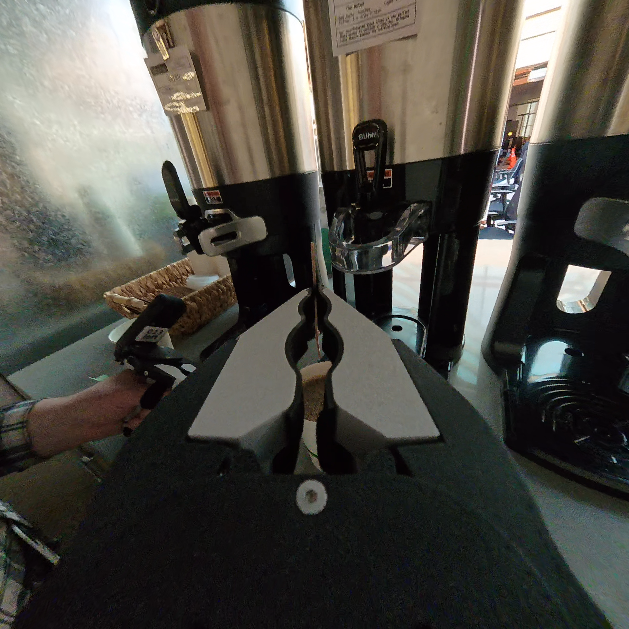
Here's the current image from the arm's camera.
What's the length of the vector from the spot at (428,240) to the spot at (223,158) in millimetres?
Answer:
333 mm
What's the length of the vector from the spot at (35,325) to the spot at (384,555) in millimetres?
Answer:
936 mm
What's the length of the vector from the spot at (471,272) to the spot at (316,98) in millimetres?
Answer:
295 mm
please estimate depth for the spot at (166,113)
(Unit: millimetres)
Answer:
371 mm
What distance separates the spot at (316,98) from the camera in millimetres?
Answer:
302 mm
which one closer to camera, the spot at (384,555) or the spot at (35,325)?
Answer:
the spot at (384,555)
